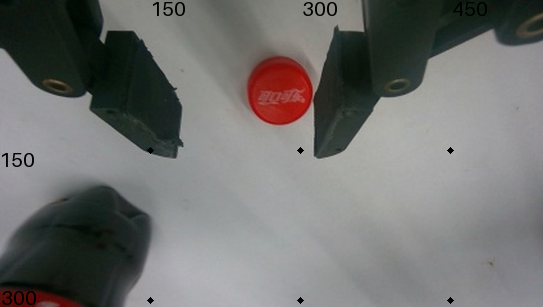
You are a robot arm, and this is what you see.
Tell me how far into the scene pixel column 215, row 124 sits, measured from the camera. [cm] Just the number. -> 14.2
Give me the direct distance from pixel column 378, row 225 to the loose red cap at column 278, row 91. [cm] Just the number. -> 12.0
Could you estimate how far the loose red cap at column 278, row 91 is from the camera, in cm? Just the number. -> 12.2
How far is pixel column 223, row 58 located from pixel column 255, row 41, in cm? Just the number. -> 1.6
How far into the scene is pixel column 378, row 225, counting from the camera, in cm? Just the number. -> 18.5
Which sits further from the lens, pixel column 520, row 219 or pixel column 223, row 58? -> pixel column 520, row 219
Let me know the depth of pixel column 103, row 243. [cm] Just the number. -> 12.7
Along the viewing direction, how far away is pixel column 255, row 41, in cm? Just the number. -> 12.3
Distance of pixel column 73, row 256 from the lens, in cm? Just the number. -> 11.4
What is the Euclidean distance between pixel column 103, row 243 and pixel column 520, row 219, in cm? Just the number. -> 25.8
